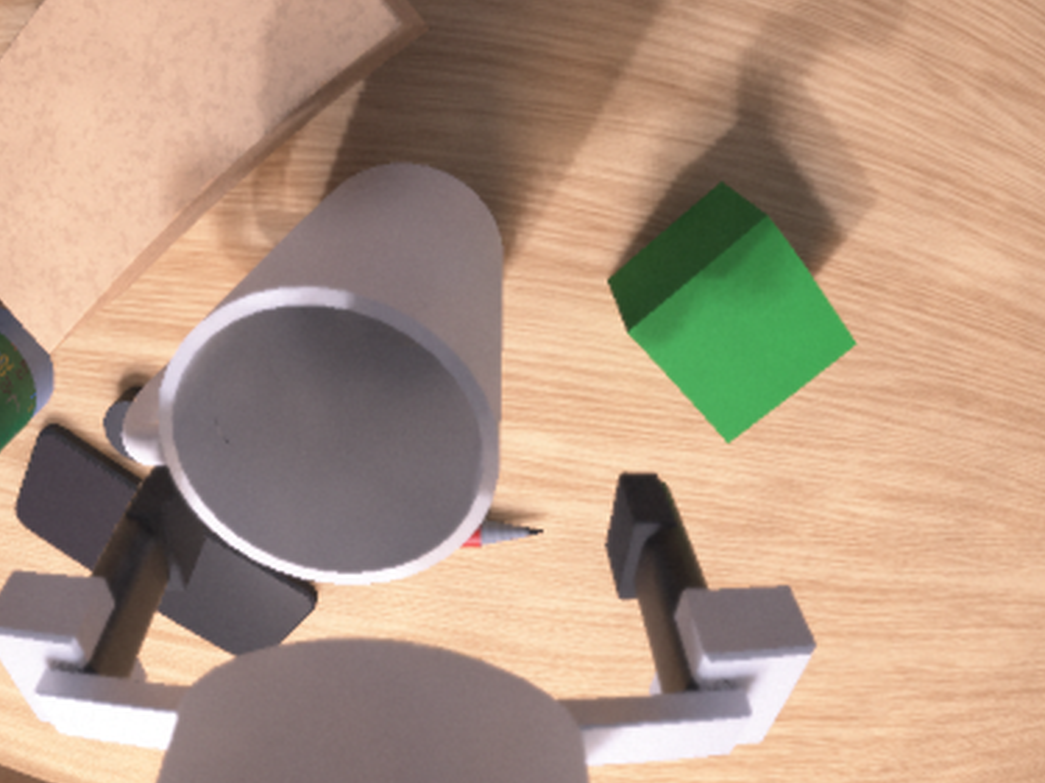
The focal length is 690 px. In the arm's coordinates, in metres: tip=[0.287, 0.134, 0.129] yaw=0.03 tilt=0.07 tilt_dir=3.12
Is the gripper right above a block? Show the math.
Block: at (728, 310)
Going straight down, the gripper lands at: (439, 328)
Offset right in the image ≈ 0.083 m
Offset up in the image ≈ 0.029 m
Image right, in the arm's axes = (cos(yaw), sin(yaw)) = (cos(0.03), sin(0.03)) = (1.000, 0.030)
Image up, in the arm's axes = (-sin(yaw), cos(yaw)) = (-0.030, 1.000)
Move = offset right × image right + offset up × image up = 0.083 × (1.000, 0.030) + 0.029 × (-0.030, 1.000) = (0.082, 0.031) m
New position = tip + move = (0.287, 0.134) + (0.082, 0.031) = (0.369, 0.165) m
Distance to move = √(0.082² + 0.031²) = 0.088 m
Lined up (within 0.02 m)? 0.088 ≥ 0.02, so no
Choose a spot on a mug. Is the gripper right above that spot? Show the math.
Mug: at (346, 394)
Going straight down, the gripper lands at: (439, 328)
Offset right in the image ≈ -0.024 m
Offset up in the image ≈ -0.005 m
Image right, in the arm's axes = (cos(yaw), sin(yaw)) = (cos(0.03), sin(0.03)) = (1.000, 0.030)
Image up, in the arm's axes = (-sin(yaw), cos(yaw)) = (-0.030, 1.000)
Move = offset right × image right + offset up × image up = -0.024 × (1.000, 0.030) + (-0.005) × (-0.030, 1.000) = (-0.024, -0.006) m
New position = tip + move = (0.287, 0.134) + (-0.024, -0.006) = (0.263, 0.128) m
Distance to move = √((-0.024)² + (-0.006)²) = 0.025 m
Lined up (within 0.02 m)? 0.025 ≥ 0.02, so no
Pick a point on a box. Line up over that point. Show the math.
Box: at (160, 79)
Going straight down, the gripper lands at: (439, 328)
Offset right in the image ≈ -0.062 m
Offset up in the image ≈ 0.089 m
Image right, in the arm's axes = (cos(yaw), sin(yaw)) = (cos(0.03), sin(0.03)) = (1.000, 0.030)
Image up, in the arm's axes = (-sin(yaw), cos(yaw)) = (-0.030, 1.000)
Move = offset right × image right + offset up × image up = -0.062 × (1.000, 0.030) + 0.089 × (-0.030, 1.000) = (-0.065, 0.087) m
New position = tip + move = (0.287, 0.134) + (-0.065, 0.087) = (0.222, 0.221) m
Distance to move = √((-0.065)² + 0.087²) = 0.109 m
Lined up before moving (within 0.02 m)? 0.109 ≥ 0.02, so no
